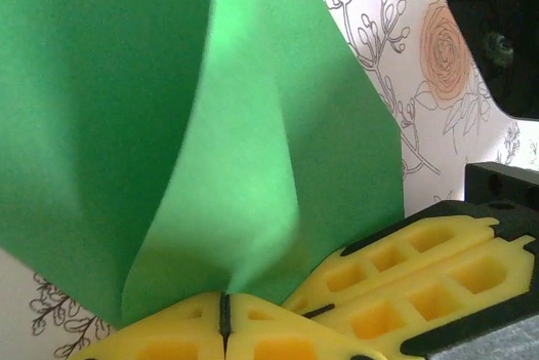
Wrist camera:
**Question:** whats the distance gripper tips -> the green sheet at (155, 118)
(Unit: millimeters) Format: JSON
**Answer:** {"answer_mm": 49}

